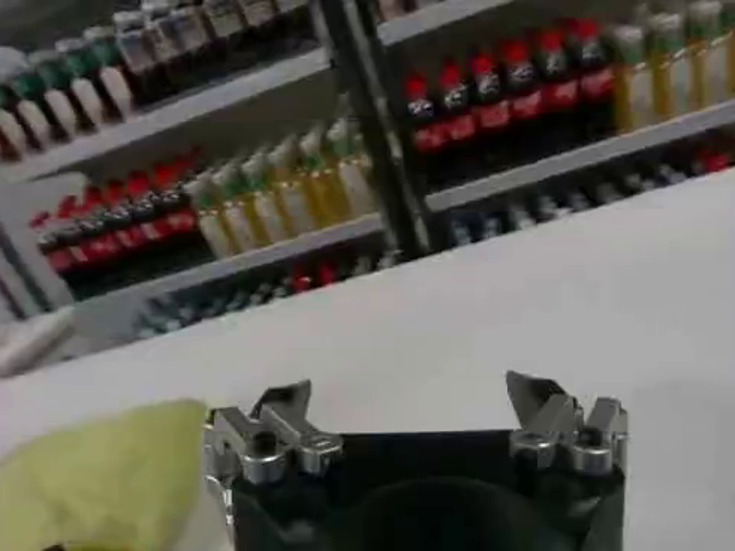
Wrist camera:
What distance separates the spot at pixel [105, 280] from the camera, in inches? 52.4 in
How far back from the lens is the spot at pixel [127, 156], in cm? 150.2 cm
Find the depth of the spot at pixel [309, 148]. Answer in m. 1.139 m
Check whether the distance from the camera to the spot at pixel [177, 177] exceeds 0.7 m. yep
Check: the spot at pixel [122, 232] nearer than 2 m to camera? yep
